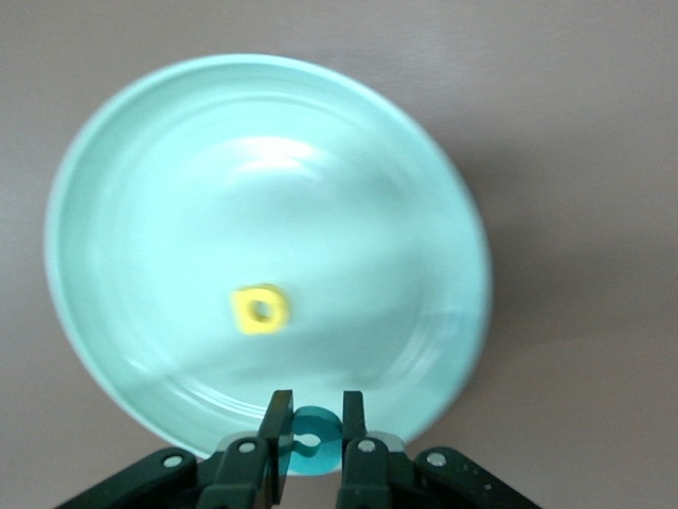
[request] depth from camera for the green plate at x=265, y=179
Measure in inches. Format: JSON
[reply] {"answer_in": 7.3}
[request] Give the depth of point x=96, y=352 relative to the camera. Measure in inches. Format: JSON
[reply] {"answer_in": 8.0}
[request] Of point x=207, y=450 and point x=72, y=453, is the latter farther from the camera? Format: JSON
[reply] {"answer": true}
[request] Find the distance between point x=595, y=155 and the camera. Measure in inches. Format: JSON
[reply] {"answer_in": 6.8}
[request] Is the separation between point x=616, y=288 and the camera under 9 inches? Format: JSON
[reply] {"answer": true}
